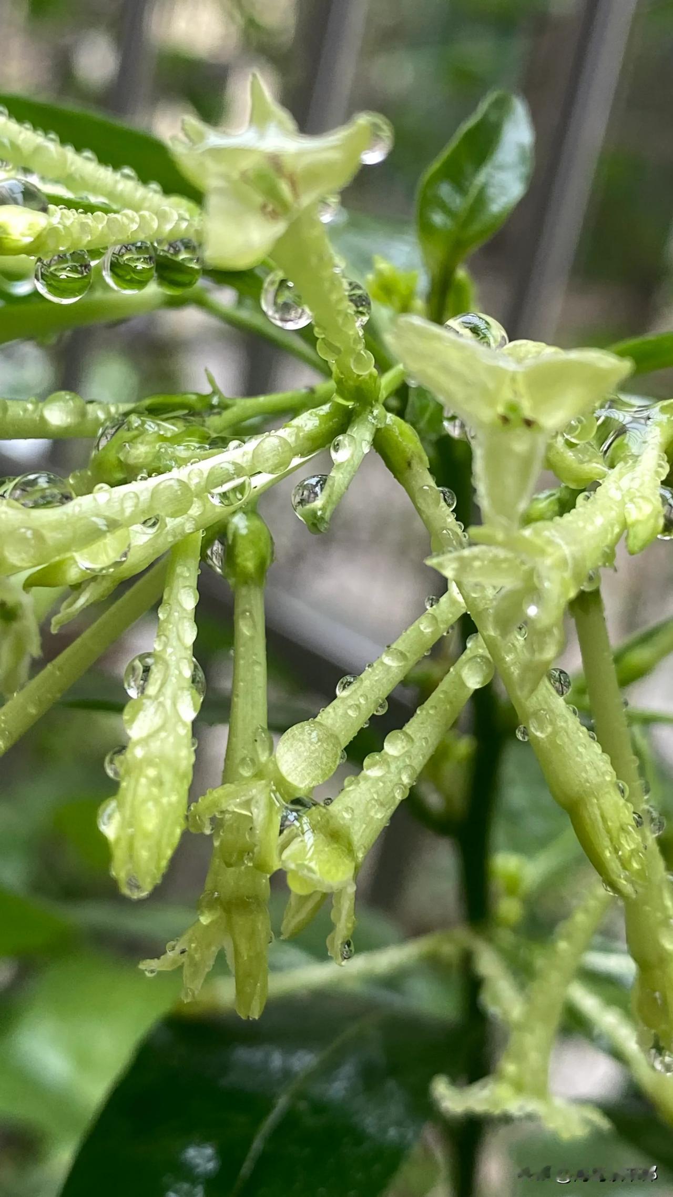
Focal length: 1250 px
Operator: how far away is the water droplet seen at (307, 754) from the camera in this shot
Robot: I'd say 2.1 inches.
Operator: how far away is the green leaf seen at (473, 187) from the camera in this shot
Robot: I'd say 3.3 inches.
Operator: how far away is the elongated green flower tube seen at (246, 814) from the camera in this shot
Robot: I'd say 2.1 inches.
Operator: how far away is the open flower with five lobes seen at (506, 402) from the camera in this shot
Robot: I'd say 1.8 inches.
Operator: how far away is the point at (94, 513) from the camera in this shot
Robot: I'd say 2.1 inches.
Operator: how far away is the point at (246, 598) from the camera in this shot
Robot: I'd say 2.4 inches.
